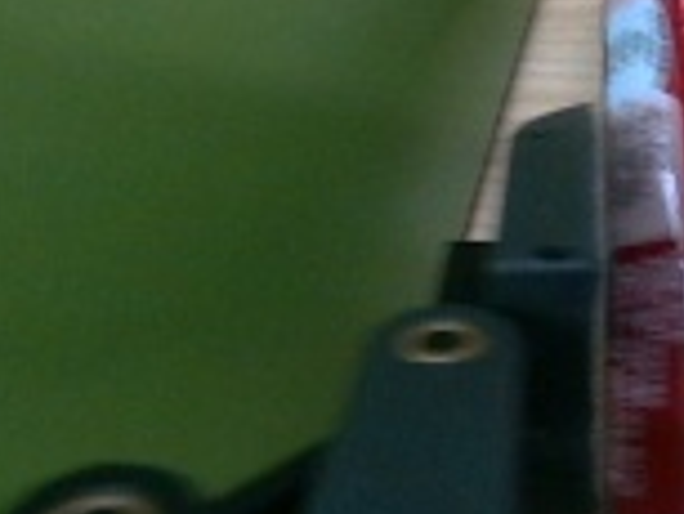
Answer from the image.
Query: What depth would a depth sensor at the camera report for the green lid @ (42, 60) in inches?
Result: 2.8in
Query: How far back from the lens is the red packet @ (659, 167) in inches?
Result: 3.5in
Query: Estimate the distance from the camera to pixel (565, 435). (Unit: inches)
Result: 3.0in
Query: Pixel (587, 189) from the green lid @ (42, 60), distance in inches?
Result: 1.7in
Query: What's the camera depth reading for pixel (15, 189) in inches?
Result: 2.8in
Query: Tell me if pixel (207, 127) is nearer to the camera than 7in. True or false?
Result: True
Query: I want to know how far pixel (221, 444) is from the red packet @ (659, 167). (Unit: inches)
Result: 1.9in
